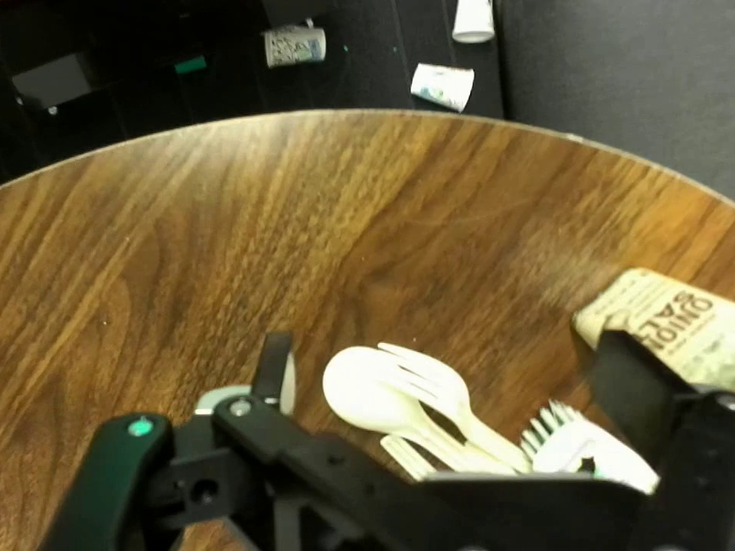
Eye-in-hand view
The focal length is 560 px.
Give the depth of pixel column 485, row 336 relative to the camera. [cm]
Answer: 27.4 centimetres.
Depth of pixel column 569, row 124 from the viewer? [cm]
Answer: 93.6 centimetres.
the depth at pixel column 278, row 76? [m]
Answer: 1.202 metres.
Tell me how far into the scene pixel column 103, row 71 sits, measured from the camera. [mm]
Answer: 1146 millimetres.
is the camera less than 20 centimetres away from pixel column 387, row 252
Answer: No.
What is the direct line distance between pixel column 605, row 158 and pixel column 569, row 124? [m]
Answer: 0.749 metres.
